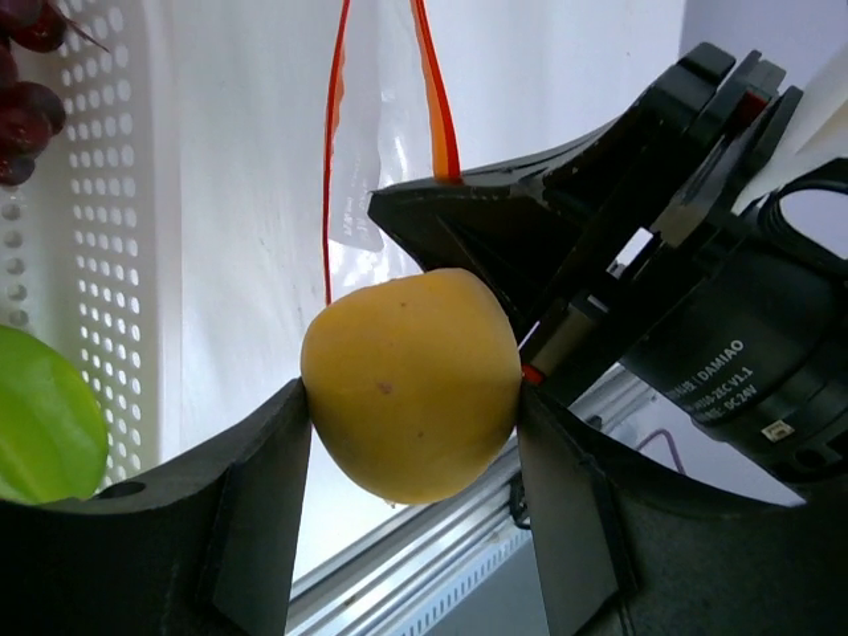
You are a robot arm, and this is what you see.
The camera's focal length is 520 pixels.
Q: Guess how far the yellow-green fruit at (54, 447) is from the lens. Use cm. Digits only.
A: 21.2
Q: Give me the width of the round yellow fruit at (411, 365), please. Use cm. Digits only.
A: 5.3
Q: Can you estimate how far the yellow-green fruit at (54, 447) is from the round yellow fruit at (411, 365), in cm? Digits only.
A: 18.2
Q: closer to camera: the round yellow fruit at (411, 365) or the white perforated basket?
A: round yellow fruit
